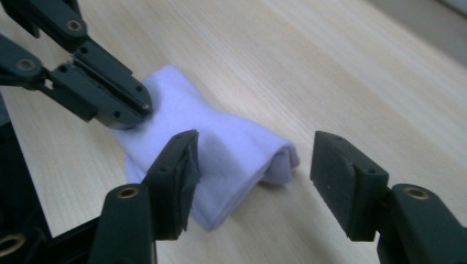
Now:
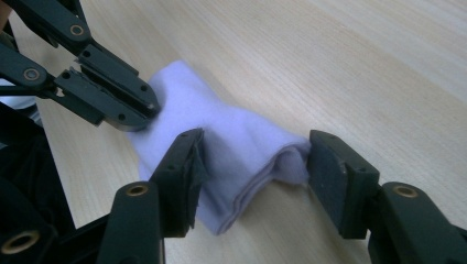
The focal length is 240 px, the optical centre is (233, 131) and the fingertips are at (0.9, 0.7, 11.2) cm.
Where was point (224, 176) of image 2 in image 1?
[216, 178]
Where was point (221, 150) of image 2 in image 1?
[214, 152]
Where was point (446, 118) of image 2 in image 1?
[397, 134]
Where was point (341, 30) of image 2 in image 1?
[318, 53]
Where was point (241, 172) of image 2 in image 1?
[235, 174]
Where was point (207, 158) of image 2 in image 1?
[200, 161]
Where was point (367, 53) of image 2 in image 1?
[338, 75]
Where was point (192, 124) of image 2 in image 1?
[187, 126]
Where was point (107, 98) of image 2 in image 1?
[103, 95]
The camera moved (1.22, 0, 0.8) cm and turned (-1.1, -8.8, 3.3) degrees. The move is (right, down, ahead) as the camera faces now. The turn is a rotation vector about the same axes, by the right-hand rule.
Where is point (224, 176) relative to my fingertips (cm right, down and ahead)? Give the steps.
Match in image 1: (216, 178)
Lens distortion: small
Without the rotation = (216, 178) rotated by (1.1, 8.8, -3.3) degrees = (256, 173)
Parallax in x = 256 - 224 = 32 px
Pixels from centre = 256 - 233 = 23 px
Depth = (focal length * move right - pixels from centre * move ahead) / parallax = (240 * 1.22 - 23 * 0.8) / 32 = (292.8 - 18.4) / 32 = 274.4 / 32 = 8.6 cm
Right of the camera = (x - centre x) * depth / focal length = (224 - 233) * 8.6 / 240 = -0.3 cm
Down from the camera = (y - centre y) * depth / focal length = (176 - 131) * 8.6 / 240 = 1.6 cm
Offset = (right, down, depth) - fingertips = (-0.3, 1.6, 8.6) - (0.9, 0.7, 11.2) = (-1.2, 0.9, -2.6) cm
Between the fingers? maybe
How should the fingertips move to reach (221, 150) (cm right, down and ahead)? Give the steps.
Match in image 1: (214, 152)
Lens distortion: small
Without the rotation = (214, 152) rotated by (1.1, 8.8, -3.3) degrees = (252, 147)
Parallax in x = 252 - 221 = 31 px
Pixels from centre = 252 - 233 = 19 px
Depth = (focal length * move right - pixels from centre * move ahead) / parallax = (240 * 1.22 - 19 * 0.8) / 31 = (292.8 - 15.2) / 31 = 277.6 / 31 = 9.0 cm
Right of the camera = (x - centre x) * depth / focal length = (221 - 233) * 9.0 / 240 = -0.5 cm
Down from the camera = (y - centre y) * depth / focal length = (150 - 131) * 9.0 / 240 = 0.7 cm
Offset = (right, down, depth) - fingertips = (-0.5, 0.7, 9.0) - (0.9, 0.7, 11.2) = (-1.4, 0.0, -2.2) cm
Between the fingers? yes
